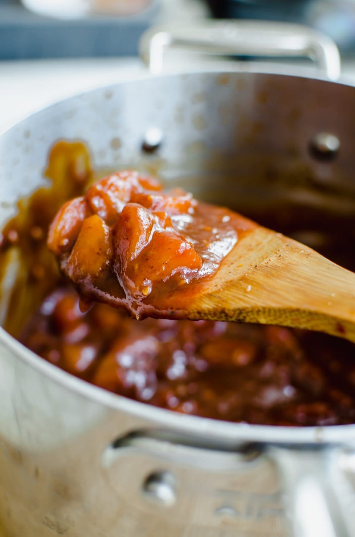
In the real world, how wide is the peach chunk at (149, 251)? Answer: Approximately 2.6 cm
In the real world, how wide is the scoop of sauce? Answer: Approximately 5.4 cm
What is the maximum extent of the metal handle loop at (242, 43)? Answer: Approximately 9.9 cm
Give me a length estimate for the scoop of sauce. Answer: Approximately 7.8 cm
